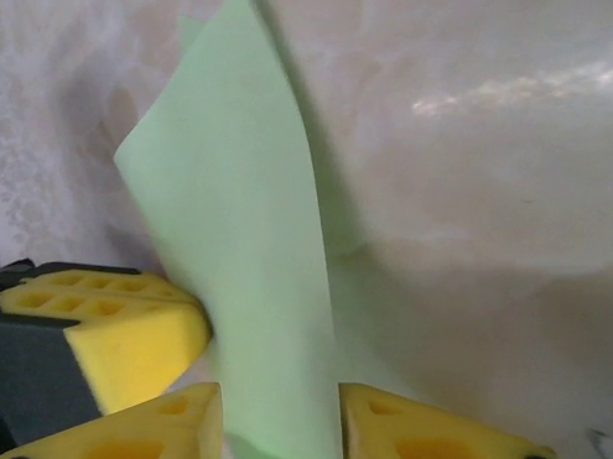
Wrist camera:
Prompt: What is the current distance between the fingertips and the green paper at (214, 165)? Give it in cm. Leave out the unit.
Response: 6.1

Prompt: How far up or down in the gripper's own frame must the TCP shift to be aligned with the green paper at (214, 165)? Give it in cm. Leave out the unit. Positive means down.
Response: -3.2

